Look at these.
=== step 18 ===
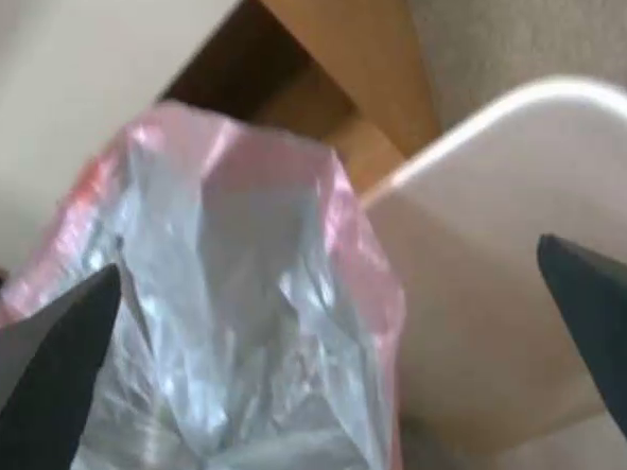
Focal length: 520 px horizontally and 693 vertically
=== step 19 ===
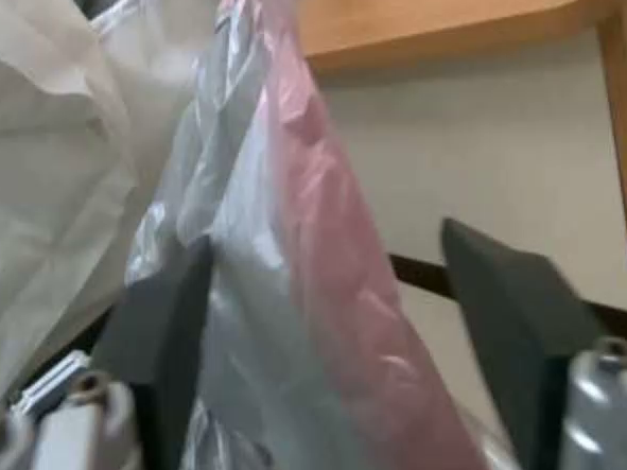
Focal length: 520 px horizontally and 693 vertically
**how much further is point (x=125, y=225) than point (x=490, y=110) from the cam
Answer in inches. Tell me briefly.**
By about 7.6 inches.

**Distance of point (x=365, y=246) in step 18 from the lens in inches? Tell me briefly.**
8.0 inches.

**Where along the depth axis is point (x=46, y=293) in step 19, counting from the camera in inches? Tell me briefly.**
About 18.7 inches.

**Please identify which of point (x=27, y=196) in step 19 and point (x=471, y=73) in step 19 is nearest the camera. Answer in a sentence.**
Point (x=471, y=73) in step 19 sits closer.

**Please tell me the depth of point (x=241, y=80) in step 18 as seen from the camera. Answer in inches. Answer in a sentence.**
I'd say 29.2 inches.

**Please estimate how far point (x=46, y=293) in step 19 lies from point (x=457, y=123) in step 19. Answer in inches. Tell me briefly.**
About 15.1 inches, straight-line.

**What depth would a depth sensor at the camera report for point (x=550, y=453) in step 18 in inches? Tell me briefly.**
17.1 inches or so.

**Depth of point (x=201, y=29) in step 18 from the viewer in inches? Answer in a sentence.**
I'd say 14.7 inches.

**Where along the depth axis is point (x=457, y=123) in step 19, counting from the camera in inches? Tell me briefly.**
About 14.1 inches from the camera.

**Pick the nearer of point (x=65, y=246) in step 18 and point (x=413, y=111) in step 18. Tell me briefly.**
Point (x=65, y=246) in step 18, it seems.

